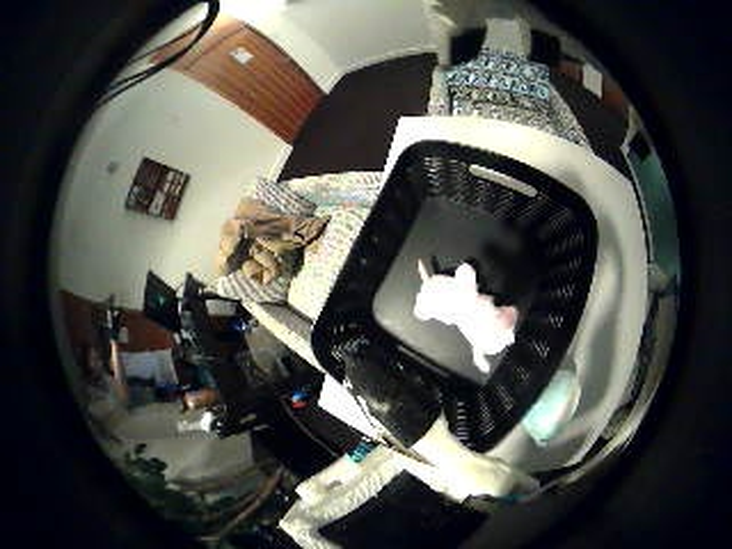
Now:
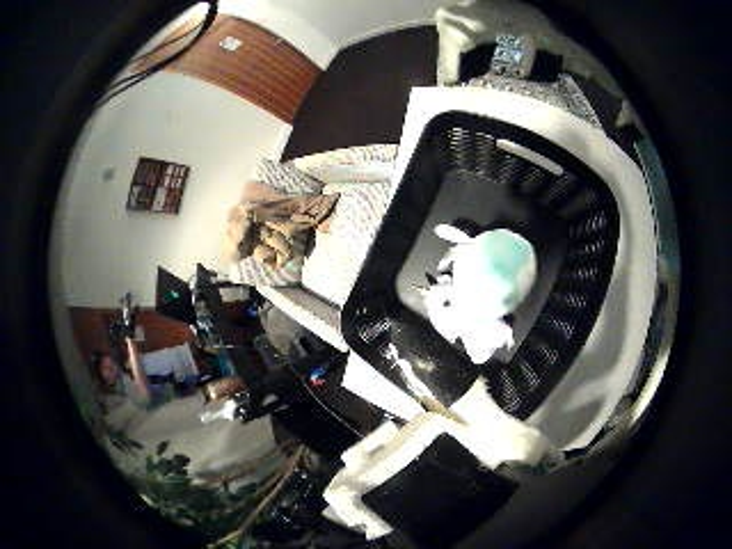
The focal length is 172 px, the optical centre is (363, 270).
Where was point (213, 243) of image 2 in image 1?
[205, 254]
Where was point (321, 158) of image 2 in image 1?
[315, 181]
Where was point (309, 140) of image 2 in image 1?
[307, 162]
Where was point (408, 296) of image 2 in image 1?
[384, 318]
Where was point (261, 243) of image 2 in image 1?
[250, 259]
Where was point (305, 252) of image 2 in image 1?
[293, 271]
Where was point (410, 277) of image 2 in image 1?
[386, 301]
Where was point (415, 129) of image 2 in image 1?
[394, 157]
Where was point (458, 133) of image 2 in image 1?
[432, 162]
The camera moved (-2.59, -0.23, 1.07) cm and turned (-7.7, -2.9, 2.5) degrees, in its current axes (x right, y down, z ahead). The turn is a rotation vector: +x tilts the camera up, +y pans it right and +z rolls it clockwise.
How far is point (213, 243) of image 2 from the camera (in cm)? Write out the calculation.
Match in image 1: (205, 254)
Lens distortion: too large to triangulate
Estimated depth ≈ 162.9 cm
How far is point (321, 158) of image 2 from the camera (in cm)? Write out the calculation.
Match in image 1: (315, 181)
Lens distortion: too large to triangulate
Estimated depth ≈ 70.1 cm
